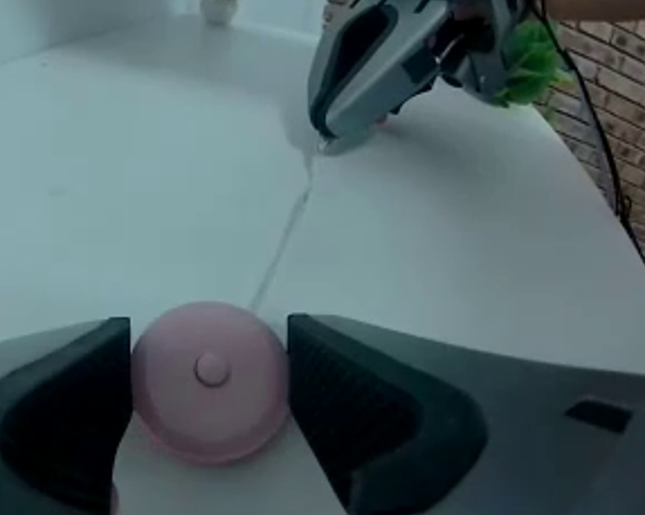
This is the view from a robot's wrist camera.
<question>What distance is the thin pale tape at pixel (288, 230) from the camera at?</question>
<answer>168 mm</answer>
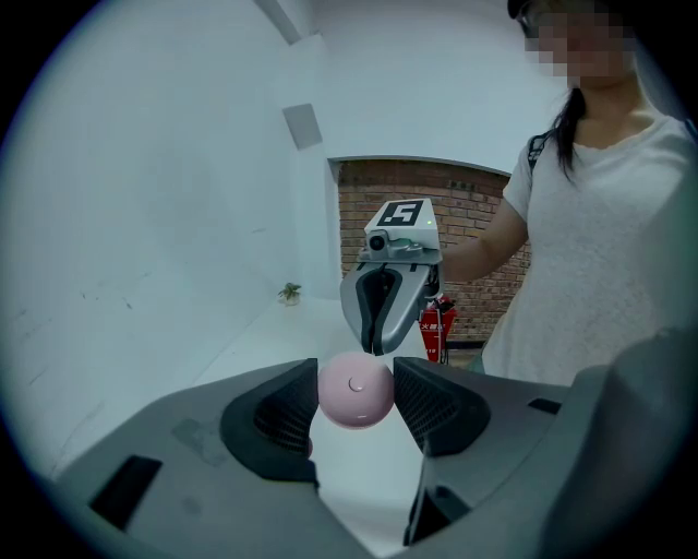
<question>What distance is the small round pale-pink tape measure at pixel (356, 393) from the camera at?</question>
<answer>80 mm</answer>
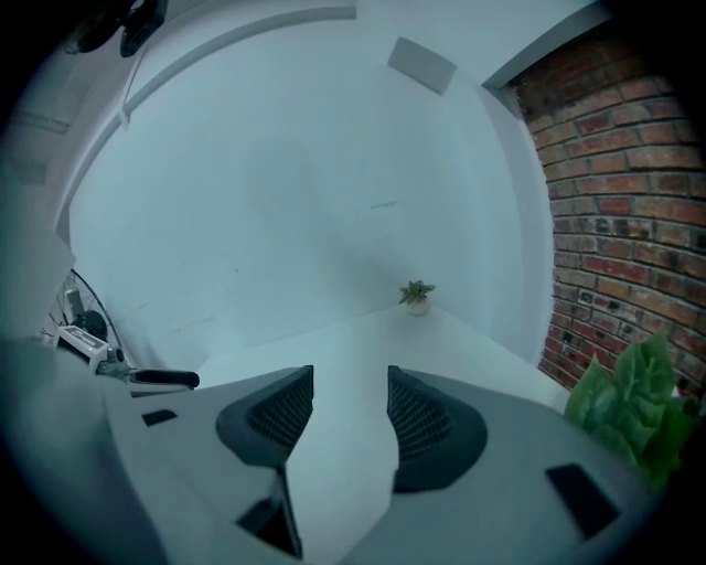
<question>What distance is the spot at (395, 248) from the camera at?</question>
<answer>472 mm</answer>
